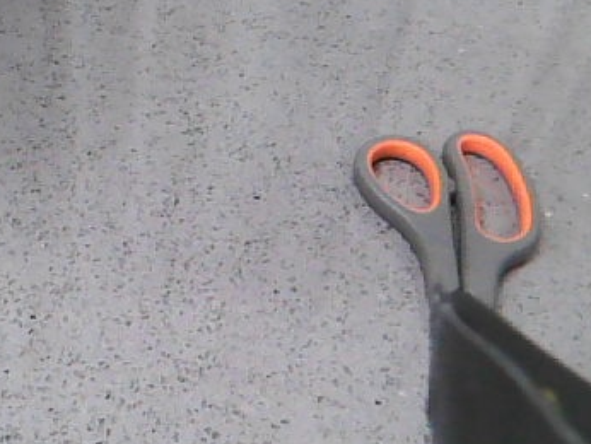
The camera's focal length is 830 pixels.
Question: Robot self-check: advance 10 inches in gripper direction; still short of the scissors?
Answer: no

Question: distance left right from fingers to the scissors? Give it in inches.
Answer: 4.2 inches to the right to line up with the scissors.

